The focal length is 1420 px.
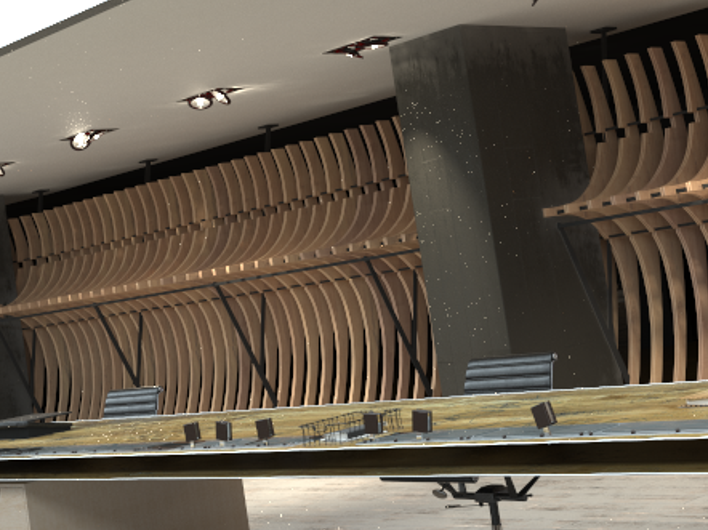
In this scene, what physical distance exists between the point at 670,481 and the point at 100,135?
5.88 m

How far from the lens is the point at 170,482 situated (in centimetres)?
628

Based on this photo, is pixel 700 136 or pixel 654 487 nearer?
pixel 654 487

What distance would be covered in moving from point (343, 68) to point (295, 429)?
5.35 meters

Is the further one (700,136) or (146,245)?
(146,245)

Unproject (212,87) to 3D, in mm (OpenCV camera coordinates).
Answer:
(-1006, -1262, 10004)

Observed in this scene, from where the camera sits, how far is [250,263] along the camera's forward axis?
1161cm

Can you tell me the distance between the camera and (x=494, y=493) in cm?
558

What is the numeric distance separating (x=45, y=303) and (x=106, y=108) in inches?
161

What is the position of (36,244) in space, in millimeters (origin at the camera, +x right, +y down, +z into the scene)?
(-3419, -224, 15165)

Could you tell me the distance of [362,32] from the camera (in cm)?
877

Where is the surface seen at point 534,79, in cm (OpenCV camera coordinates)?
(120, -124, 945)

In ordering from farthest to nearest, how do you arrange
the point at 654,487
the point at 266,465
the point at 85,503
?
the point at 654,487 → the point at 85,503 → the point at 266,465

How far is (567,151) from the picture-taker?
9612 millimetres

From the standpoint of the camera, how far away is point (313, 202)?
12.2 metres

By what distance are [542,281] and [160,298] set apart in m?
5.16

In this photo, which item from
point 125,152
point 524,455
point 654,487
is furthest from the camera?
point 125,152

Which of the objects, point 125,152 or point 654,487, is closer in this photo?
point 654,487

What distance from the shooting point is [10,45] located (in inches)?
250

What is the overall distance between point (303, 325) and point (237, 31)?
186 inches

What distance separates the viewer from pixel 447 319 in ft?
30.5

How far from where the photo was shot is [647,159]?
958 cm

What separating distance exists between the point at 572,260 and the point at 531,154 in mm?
769
